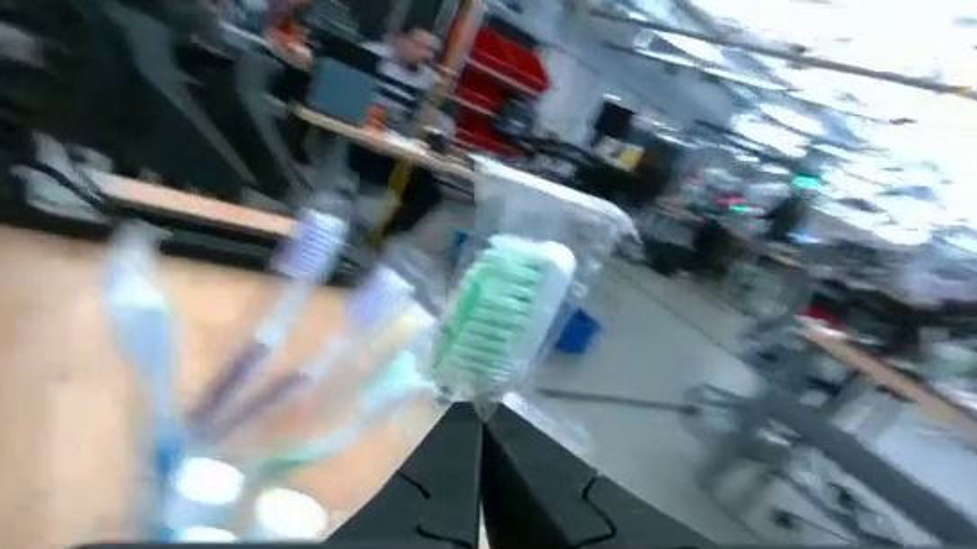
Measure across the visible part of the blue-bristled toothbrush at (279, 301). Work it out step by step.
Actual span ≈ 11.6 cm
Edges: (197, 432), (333, 217)
Span in the image = sqrt((333 - 197)^2 + (432 - 217)^2) = 254 px
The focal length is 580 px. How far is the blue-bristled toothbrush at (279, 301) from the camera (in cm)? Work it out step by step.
Distance from the camera = focal length * actual span / span in the image = 580 * 11.6 / 254 = 26.5 cm
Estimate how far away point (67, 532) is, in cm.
28.0
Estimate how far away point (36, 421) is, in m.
0.330
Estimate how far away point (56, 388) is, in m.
0.357
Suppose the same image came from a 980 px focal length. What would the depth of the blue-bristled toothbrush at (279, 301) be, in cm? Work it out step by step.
Distance from the camera = focal length * actual span / span in the image = 980 * 11.6 / 254 = 44.8 cm
